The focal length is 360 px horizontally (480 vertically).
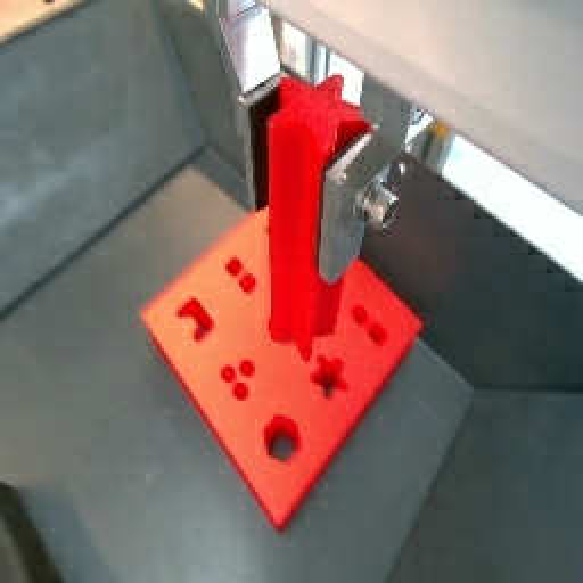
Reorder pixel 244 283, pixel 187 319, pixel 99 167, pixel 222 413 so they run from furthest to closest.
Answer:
pixel 99 167 → pixel 244 283 → pixel 187 319 → pixel 222 413

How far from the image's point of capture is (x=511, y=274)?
0.339 meters

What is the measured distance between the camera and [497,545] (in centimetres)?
30.4

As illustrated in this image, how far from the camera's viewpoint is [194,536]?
358 mm

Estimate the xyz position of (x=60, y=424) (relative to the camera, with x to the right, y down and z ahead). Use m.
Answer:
(-0.255, 0.114, 0.400)

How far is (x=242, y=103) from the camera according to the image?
0.432 feet

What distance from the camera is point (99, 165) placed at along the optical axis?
20.10 inches

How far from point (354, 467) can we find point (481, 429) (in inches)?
5.66

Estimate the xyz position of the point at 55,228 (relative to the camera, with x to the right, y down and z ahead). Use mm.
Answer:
(-314, -64, 483)

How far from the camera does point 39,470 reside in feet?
1.247

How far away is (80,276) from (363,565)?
0.440 m

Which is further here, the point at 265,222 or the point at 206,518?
the point at 265,222

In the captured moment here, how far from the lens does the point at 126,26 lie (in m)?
0.526

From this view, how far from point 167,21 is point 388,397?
52.4 cm

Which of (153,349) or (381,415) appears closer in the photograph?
(381,415)

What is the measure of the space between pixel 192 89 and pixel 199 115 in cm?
3.0

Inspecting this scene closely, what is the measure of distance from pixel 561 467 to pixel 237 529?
30.4 cm

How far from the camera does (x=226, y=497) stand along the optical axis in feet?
1.226

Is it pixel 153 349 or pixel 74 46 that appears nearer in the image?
pixel 153 349

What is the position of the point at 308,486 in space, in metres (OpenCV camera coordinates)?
(0.023, 0.142, 0.344)

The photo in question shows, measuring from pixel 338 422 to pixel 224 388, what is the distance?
12.0 cm

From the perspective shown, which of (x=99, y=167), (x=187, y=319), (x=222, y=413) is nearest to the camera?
(x=222, y=413)

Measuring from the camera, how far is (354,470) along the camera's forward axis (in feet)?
1.276
